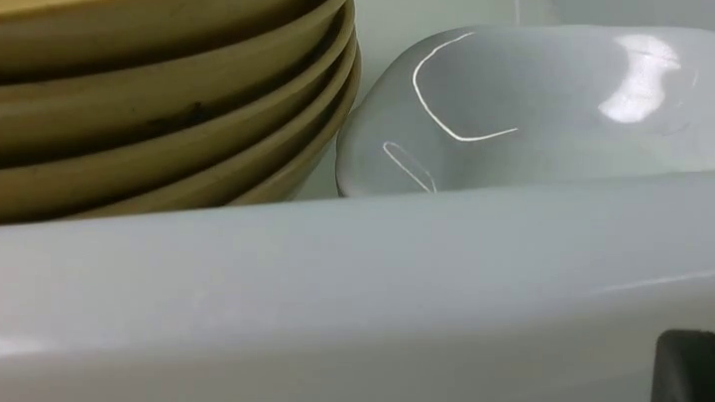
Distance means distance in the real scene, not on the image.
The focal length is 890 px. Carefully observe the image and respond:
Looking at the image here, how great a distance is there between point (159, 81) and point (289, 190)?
0.200ft

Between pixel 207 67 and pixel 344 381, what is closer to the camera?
pixel 344 381

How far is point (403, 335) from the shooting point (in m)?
0.125

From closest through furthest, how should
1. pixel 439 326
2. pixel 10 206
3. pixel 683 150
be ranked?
pixel 439 326
pixel 10 206
pixel 683 150

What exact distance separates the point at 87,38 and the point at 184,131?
1.35 inches

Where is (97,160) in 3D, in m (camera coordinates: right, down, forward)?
(-0.059, -0.009, 0.208)

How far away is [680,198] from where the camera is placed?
13.7 cm

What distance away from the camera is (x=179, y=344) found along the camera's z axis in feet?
0.413

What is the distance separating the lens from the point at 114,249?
0.451 feet

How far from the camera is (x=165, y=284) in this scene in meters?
0.131

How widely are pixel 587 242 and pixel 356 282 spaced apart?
0.114 feet

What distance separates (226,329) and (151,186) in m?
0.103

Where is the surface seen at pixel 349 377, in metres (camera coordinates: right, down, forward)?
(-0.001, 0.025, 0.129)

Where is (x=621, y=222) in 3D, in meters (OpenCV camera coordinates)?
(0.040, 0.003, 0.134)

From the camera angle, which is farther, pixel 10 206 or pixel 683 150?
pixel 683 150

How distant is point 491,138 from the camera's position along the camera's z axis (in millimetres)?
294

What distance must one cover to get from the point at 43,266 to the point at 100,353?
0.019m

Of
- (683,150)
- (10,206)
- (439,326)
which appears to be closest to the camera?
(439,326)

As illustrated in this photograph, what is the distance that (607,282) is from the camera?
12.5 centimetres

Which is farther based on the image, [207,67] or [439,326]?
[207,67]

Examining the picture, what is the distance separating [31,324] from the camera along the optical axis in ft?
0.421

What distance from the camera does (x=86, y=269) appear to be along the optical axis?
0.444ft
